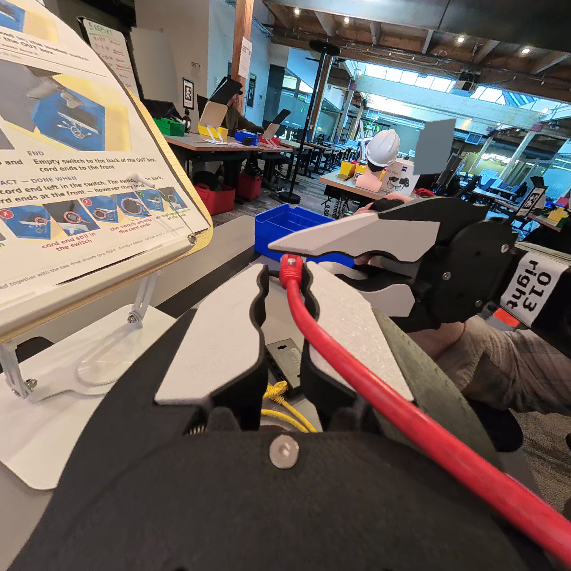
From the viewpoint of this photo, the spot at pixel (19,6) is 9.9 inches away.
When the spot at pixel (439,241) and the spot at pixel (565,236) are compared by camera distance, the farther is the spot at pixel (565,236).
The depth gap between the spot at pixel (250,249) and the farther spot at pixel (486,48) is 143.5 inches.
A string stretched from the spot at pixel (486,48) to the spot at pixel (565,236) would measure 169.4 inches.
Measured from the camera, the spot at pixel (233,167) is 122.7 inches away.
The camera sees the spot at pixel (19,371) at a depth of 8.6 inches.
